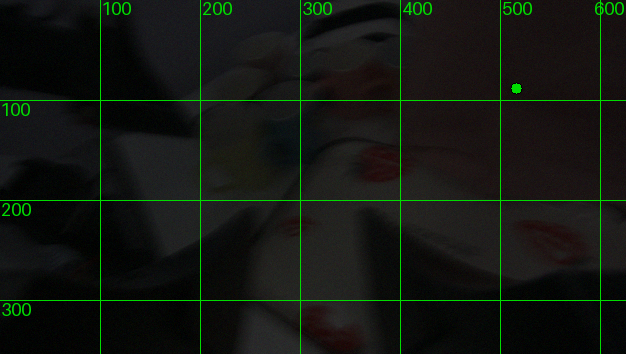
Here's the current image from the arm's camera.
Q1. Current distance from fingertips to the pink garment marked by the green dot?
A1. Approx. 0.330 metres.

